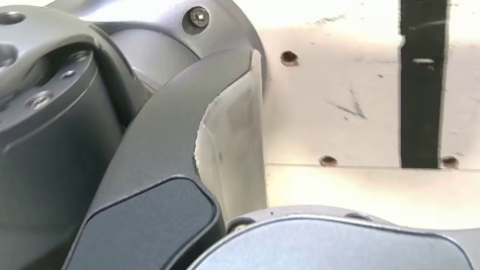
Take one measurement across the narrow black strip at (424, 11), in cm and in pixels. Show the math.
Real size ≈ 2.0 cm
Opposite edges: (400, 10), (449, 13)
Size in the image = √((449 - 400)² + (13 - 10)²) = 49 px
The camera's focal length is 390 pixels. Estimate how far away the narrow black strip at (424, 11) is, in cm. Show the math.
Depth = focal length · real size / size in the image = 390 · 2.0 / 49 = 15.9 cm
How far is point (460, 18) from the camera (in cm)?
16.4
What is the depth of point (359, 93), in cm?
19.6
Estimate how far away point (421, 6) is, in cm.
16.5
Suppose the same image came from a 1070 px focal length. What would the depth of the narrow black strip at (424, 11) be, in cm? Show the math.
Depth = focal length · real size / size in the image = 1070 · 2.0 / 49 = 43.7 cm
